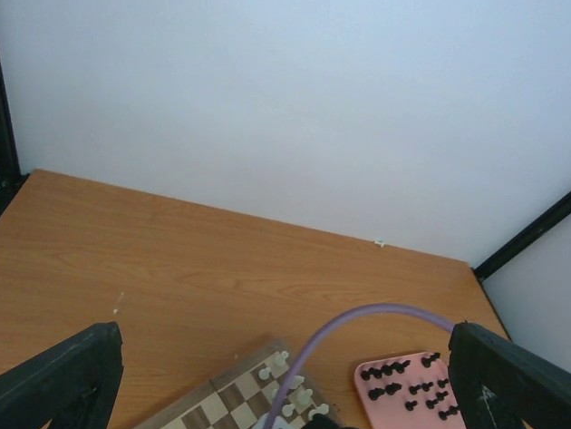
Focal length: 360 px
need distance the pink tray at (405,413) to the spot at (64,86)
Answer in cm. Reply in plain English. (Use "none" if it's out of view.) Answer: The spot at (64,86) lies at a distance from the pink tray at (405,413) of about 80.9 cm.
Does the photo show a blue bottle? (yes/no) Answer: no
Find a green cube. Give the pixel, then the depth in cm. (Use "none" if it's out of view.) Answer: none
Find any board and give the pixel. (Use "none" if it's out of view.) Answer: (206,407)
